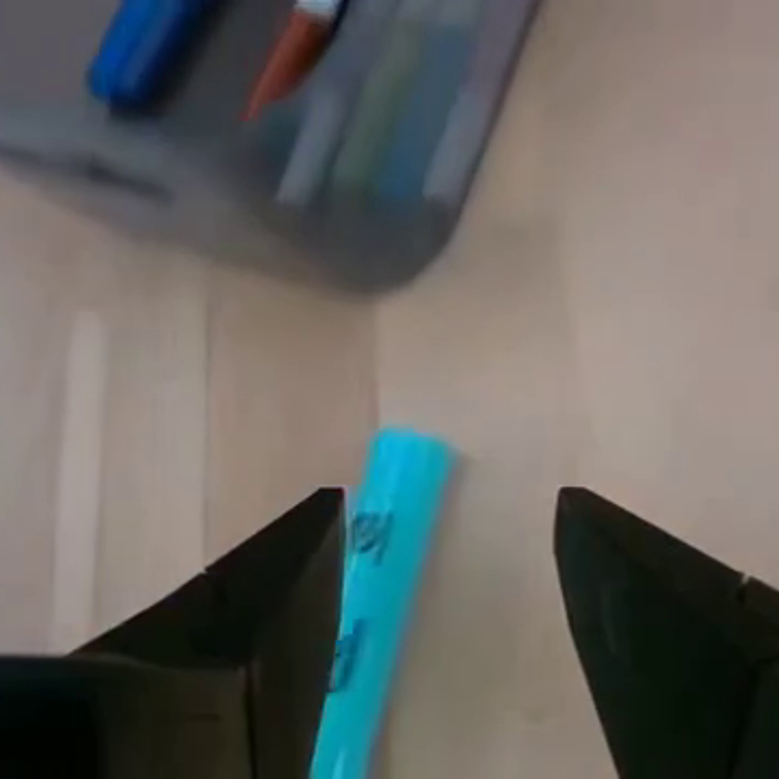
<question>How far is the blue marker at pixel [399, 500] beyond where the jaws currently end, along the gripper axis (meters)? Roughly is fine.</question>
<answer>Around 0.03 m to go.</answer>
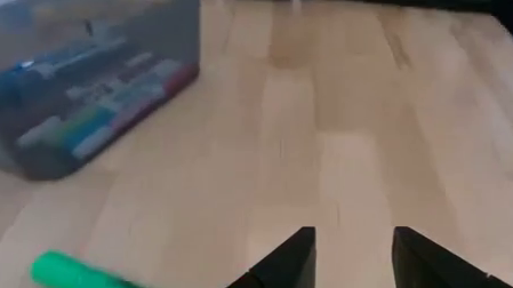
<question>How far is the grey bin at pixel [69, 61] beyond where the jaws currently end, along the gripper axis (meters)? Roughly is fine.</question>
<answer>Around 0.14 m to go.</answer>
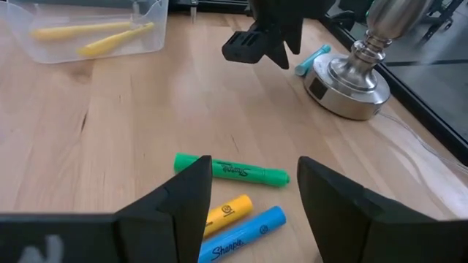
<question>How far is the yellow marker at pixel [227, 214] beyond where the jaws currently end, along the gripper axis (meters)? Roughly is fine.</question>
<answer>Around 0.08 m to go.</answer>
